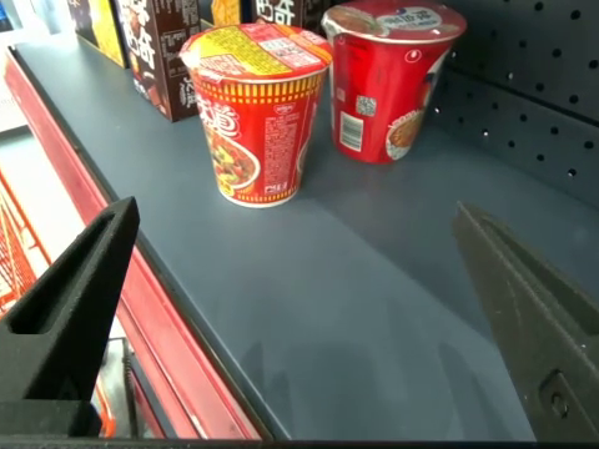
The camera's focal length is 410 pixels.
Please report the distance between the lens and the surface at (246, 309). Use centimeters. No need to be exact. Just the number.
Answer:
25
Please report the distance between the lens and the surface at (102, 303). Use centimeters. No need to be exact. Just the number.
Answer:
10
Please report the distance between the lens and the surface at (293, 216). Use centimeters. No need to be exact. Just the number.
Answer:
31
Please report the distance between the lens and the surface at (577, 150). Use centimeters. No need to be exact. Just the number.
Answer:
33
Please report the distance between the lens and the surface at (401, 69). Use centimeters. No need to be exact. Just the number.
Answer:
30
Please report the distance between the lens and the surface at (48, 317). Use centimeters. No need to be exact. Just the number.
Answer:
8
